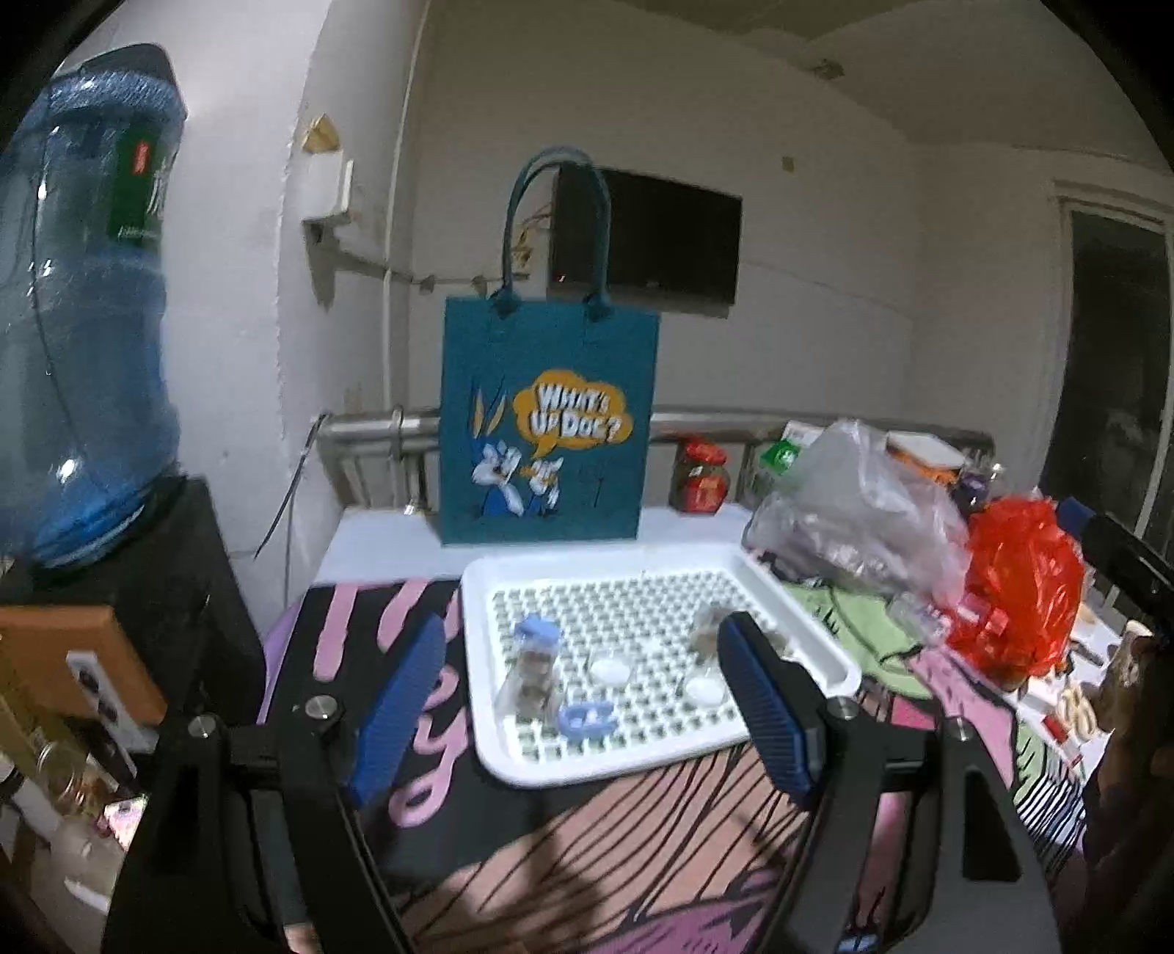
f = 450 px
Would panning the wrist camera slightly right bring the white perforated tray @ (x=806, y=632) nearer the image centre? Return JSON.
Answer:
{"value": "yes"}
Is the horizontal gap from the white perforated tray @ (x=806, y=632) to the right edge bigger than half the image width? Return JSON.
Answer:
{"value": "no"}
